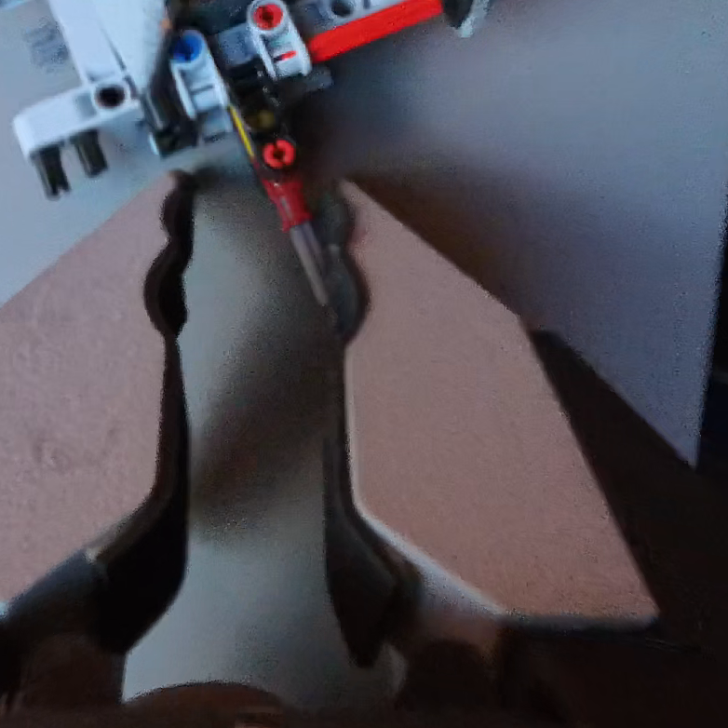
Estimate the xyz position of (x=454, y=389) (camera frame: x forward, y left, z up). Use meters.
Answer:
(0.089, -0.010, -0.002)

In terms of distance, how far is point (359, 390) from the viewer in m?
0.087

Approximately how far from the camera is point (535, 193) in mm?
163

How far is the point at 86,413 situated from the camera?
0.264ft

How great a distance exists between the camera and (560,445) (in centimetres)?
8.5

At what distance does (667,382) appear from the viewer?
165mm

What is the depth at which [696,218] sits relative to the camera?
0.556 ft

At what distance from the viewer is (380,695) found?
0.148 meters

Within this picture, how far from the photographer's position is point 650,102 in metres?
0.170

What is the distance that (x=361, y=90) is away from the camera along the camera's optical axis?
0.157m
